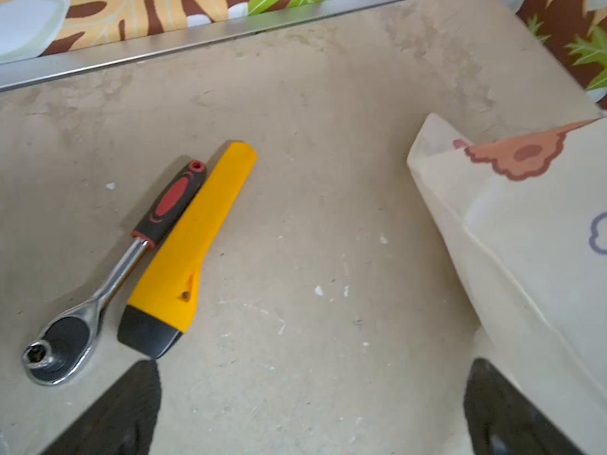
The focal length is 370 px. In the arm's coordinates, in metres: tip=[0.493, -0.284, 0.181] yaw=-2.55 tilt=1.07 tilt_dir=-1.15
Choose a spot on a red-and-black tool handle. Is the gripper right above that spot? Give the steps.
Red-and-black tool handle: pixel (153, 228)
Where the gripper would land: (238, 408)
Offset right in the picture ≈ -0.068 m
Offset up in the picture ≈ 0.094 m
Picture right, in the arm's axes = (cos(yaw), sin(yaw)) = (cos(-2.55), sin(-2.55)) = (-0.830, -0.558)
Picture up, in the arm's axes = (-sin(yaw), cos(yaw)) = (0.558, -0.830)
Move = offset right · picture right + offset up · picture up = -0.068 · (-0.830, -0.558) + 0.094 · (0.558, -0.830) = (0.109, -0.040) m
New position = tip + move = (0.493, -0.284) + (0.109, -0.040) = (0.602, -0.324) m
Distance to move = √(0.109² + (-0.040)²) = 0.116 m
Lined up (within 0.02 m)? 0.116 ≥ 0.02, so no
